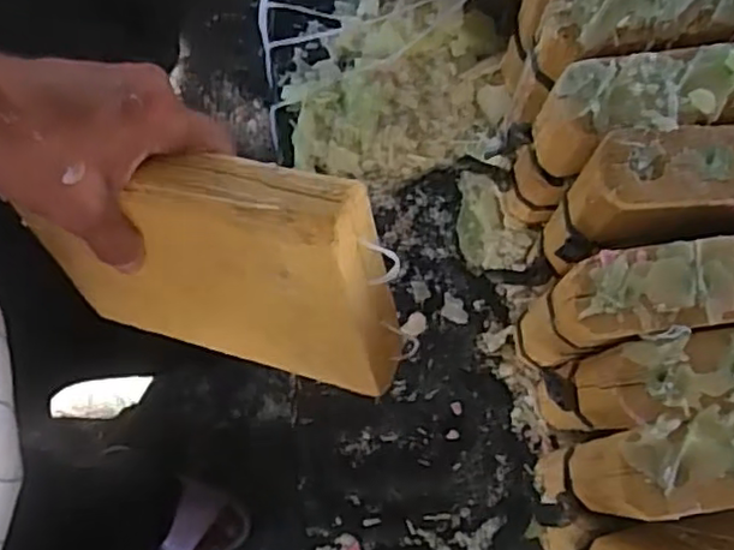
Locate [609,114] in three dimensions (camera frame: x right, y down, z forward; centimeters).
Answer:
(13.1, -8.7, 40.4)

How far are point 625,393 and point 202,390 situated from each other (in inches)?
40.96

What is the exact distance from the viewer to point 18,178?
0.37 meters

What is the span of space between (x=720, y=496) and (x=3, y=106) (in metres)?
0.39

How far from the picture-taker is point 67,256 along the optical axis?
1.569ft

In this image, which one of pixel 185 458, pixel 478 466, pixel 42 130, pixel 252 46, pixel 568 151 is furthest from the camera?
pixel 252 46

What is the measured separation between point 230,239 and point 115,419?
3.570ft

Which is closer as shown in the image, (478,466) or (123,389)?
(478,466)

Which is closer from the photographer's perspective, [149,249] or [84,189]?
[84,189]

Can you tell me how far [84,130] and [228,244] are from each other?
0.09 metres

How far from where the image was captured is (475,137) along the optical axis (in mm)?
616

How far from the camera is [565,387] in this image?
1.523ft

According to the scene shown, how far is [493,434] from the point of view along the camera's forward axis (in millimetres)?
580

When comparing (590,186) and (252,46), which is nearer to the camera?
(590,186)

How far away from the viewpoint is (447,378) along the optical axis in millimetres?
591

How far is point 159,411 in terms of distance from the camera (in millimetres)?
1370

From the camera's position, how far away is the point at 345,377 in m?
0.46

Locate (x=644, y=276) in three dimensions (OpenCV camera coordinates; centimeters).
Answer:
(14.4, 0.1, 38.6)

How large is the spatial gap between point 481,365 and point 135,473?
2.040ft

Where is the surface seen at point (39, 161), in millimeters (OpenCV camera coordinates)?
(-152, -53, 360)

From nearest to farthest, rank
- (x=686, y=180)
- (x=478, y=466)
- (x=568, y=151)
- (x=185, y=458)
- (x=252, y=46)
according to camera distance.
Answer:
(x=686, y=180)
(x=568, y=151)
(x=478, y=466)
(x=185, y=458)
(x=252, y=46)

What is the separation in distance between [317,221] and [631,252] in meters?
0.16

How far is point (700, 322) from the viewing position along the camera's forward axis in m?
0.38
